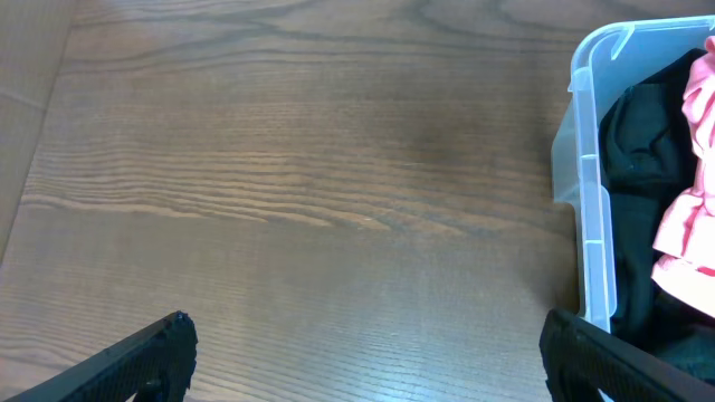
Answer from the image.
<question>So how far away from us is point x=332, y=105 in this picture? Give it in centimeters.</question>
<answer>41.6 cm</answer>
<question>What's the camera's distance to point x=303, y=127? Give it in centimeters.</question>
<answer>42.0 cm</answer>
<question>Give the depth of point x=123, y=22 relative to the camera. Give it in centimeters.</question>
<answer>53.5 cm</answer>
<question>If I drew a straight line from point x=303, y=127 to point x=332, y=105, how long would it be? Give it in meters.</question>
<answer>0.042 m</answer>
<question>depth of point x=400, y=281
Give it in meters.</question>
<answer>0.355 m</answer>
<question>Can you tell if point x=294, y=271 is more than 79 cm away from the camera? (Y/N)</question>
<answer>N</answer>
